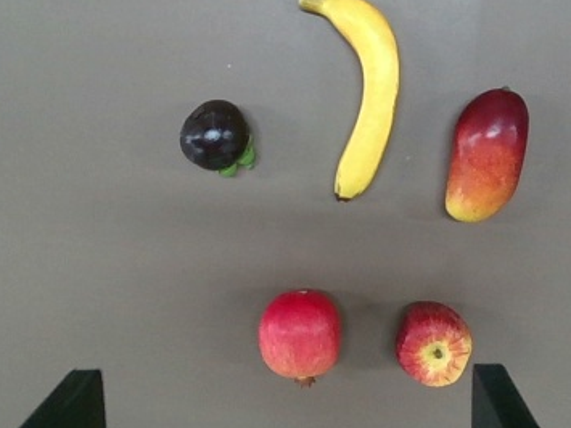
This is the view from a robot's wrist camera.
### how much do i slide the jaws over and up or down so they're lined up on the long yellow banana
2.8 cm right, then 14.0 cm up.

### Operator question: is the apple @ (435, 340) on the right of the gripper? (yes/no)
Yes.

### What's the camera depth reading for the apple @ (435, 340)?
Approximately 55.0 cm.

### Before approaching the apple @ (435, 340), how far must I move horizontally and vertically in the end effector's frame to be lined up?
10.1 cm right, then 14.3 cm down.

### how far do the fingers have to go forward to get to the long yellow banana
Approximately 39.0 cm.

